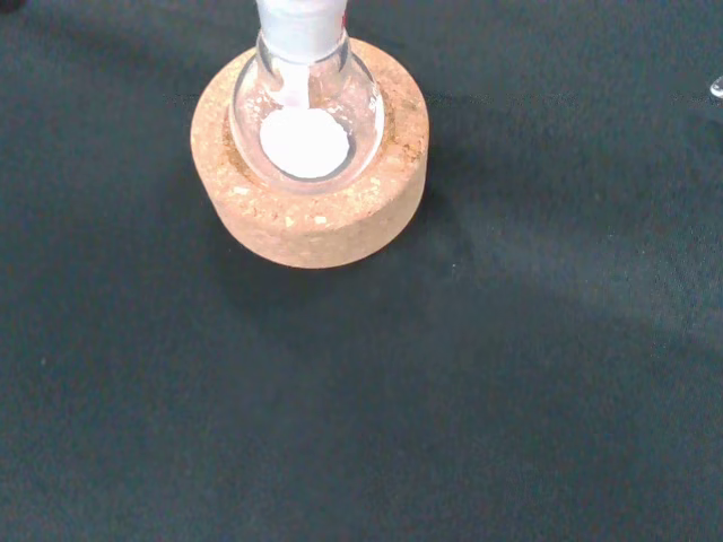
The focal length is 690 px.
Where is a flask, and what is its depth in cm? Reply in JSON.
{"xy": [306, 137], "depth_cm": 21.2}
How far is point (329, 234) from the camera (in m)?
0.215
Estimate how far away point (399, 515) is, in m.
0.204
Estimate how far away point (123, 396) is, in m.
0.220
